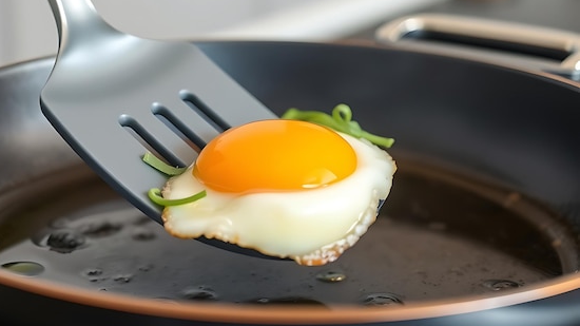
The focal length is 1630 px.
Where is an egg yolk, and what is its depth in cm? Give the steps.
Pixel: (275, 157)
Edges: (195, 164), (353, 153)
Apparent size = sqrt((353 - 195)**2 + (164 - 153)**2) = 158 px
Real size ~ 5.2 cm
Depth = focal length * real size / apparent size = 1630 * 5.2 / 158 = 53.6 cm
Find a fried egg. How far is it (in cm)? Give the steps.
Pixel: (283, 189)
Edges: (162, 195), (390, 183)
Apparent size = sqrt((390 - 162)**2 + (195 - 183)**2) = 228 px
Real size ~ 7.5 cm
Depth = focal length * real size / apparent size = 1630 * 7.5 / 228 = 53.6 cm
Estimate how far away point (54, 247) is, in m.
0.530
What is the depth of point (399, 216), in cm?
54.8
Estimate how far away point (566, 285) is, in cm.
44.8
